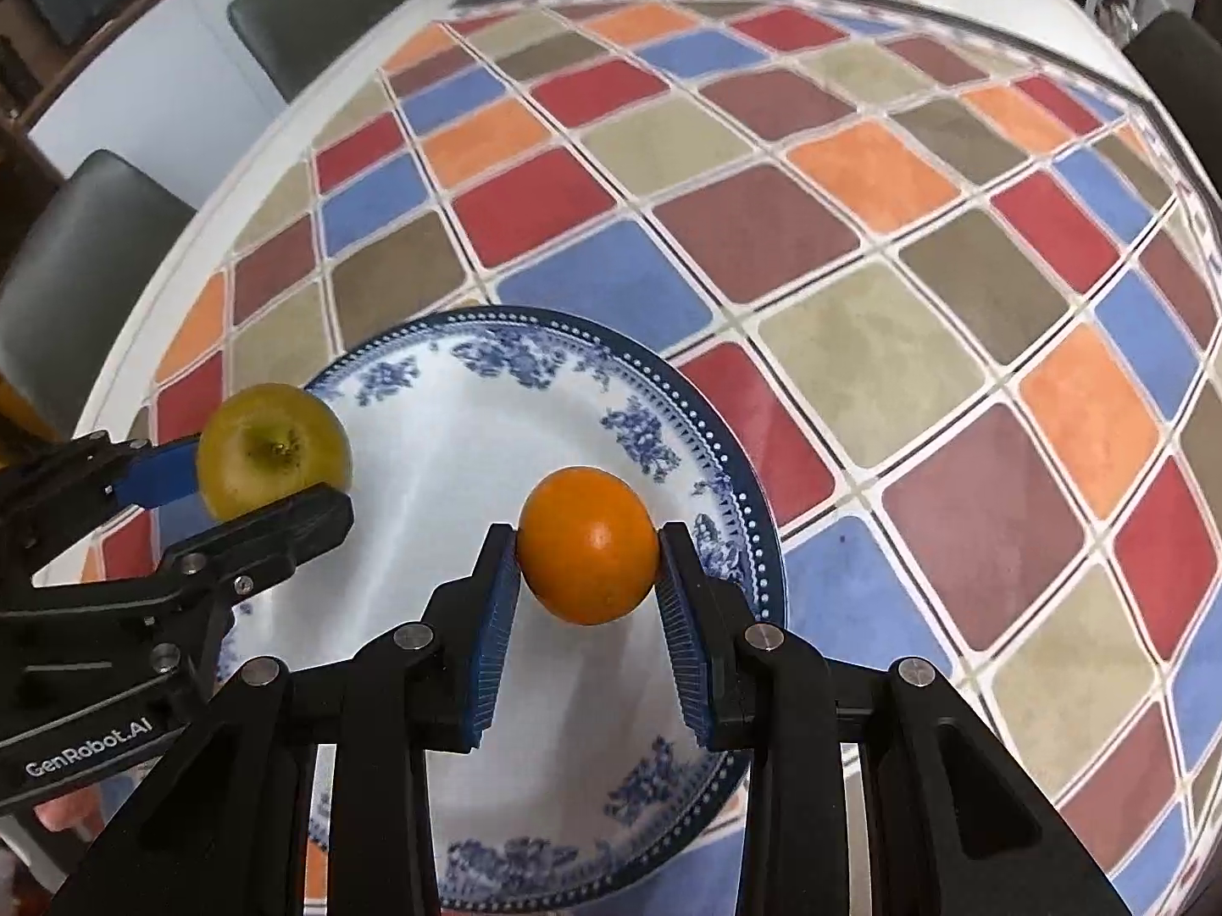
To reach the horizontal middle of the picture, the apple must slide right.
The answer for where the plate @ x=590, y=779 is vertically in the image relative to the apple is down.
If the apple were picked up and set down at the orange @ x=586, y=531, it would have traveled across the image to the right.
From the plate @ x=590, y=779, the spot where the orange @ x=586, y=531 is lies, in the camera's frame, 0.0 inches left, 3.3 inches up and 0.8 inches back.
